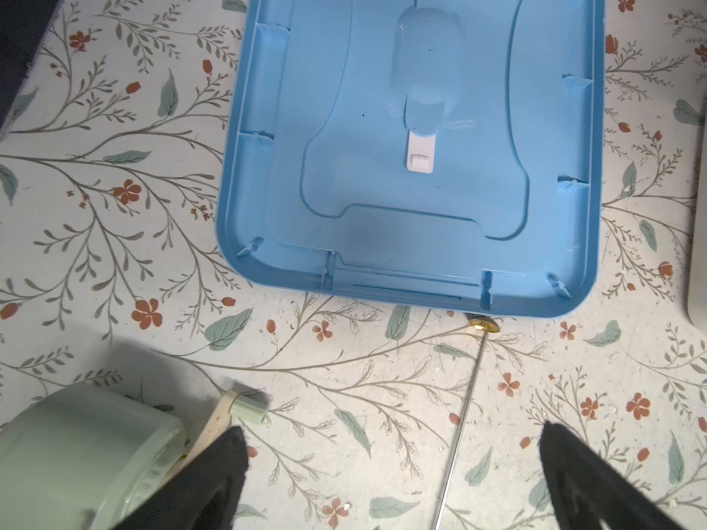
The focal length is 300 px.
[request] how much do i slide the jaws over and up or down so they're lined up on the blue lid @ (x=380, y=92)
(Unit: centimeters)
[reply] 0.7 left; 9.7 up
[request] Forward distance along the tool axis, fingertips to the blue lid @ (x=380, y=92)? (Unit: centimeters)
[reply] 18.1
